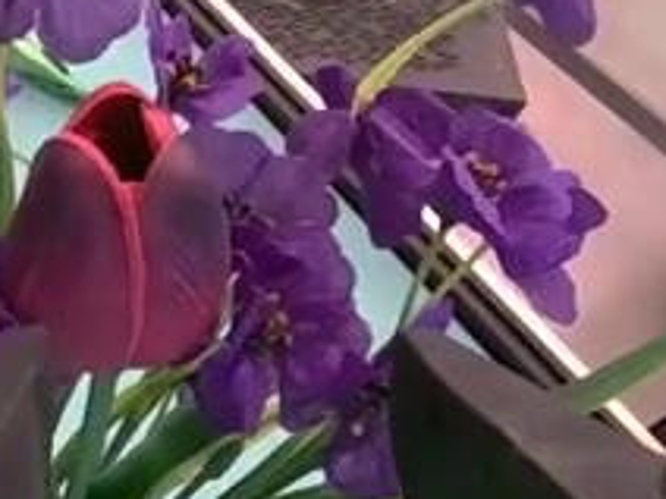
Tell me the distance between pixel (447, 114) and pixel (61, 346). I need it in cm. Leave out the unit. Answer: 7.7
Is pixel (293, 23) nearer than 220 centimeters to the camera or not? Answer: yes
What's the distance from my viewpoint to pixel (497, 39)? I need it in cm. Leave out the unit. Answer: 116.5
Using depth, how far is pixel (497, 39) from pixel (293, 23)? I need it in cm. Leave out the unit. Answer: 23.8
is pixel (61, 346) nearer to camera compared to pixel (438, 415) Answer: no
